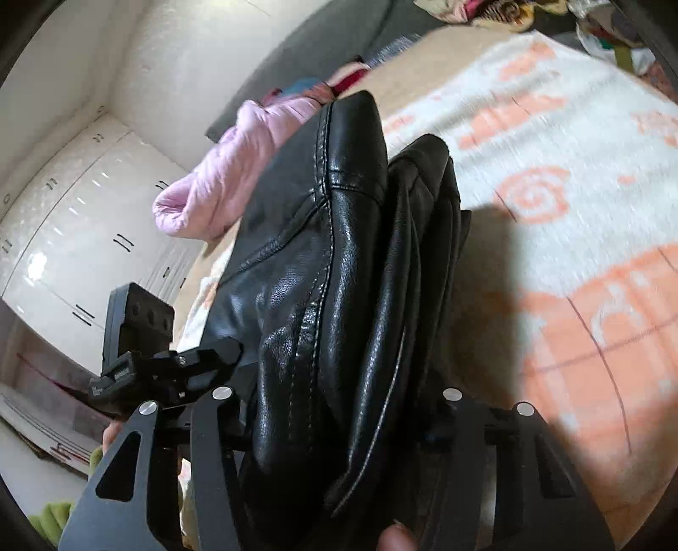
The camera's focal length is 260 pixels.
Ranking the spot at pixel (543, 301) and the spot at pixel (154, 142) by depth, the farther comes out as the spot at pixel (154, 142).
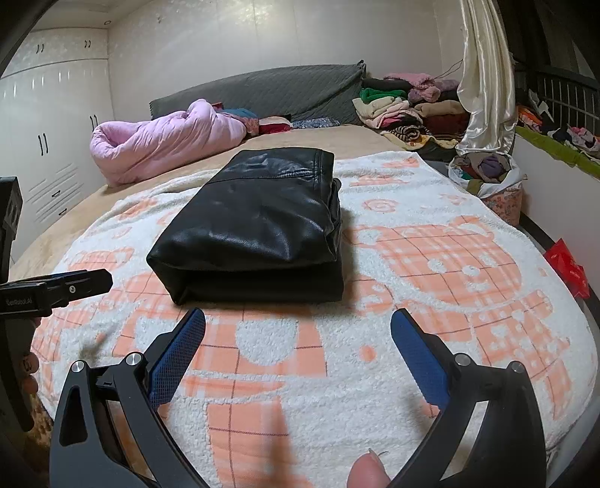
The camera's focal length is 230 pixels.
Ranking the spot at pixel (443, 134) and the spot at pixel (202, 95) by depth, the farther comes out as the spot at pixel (202, 95).
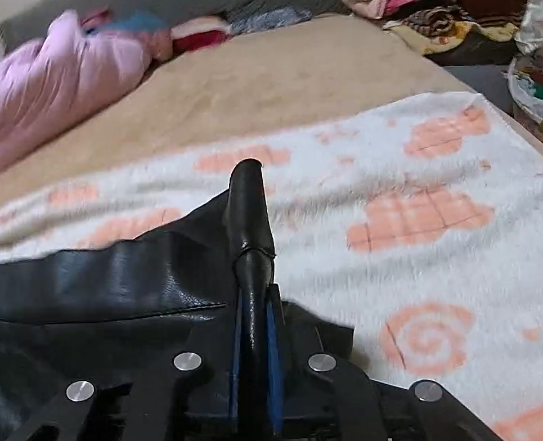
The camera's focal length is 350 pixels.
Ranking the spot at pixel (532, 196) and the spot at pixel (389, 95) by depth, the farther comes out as the spot at pixel (389, 95).
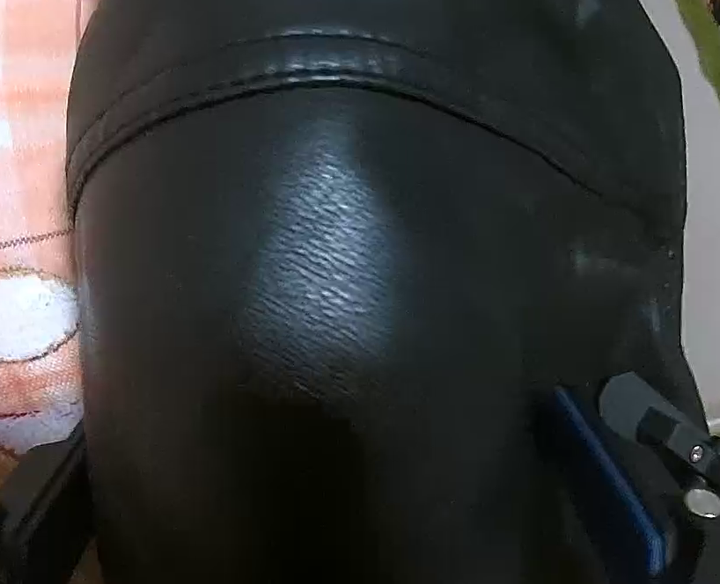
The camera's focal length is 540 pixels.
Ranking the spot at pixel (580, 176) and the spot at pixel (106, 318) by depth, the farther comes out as the spot at pixel (580, 176).
